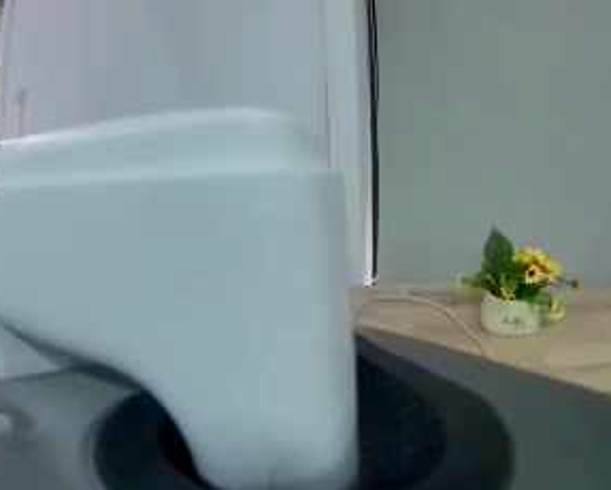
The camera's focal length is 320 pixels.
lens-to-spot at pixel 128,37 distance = 42.3 inches
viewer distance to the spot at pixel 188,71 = 40.5 inches
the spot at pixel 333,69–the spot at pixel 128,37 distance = 37.1 inches
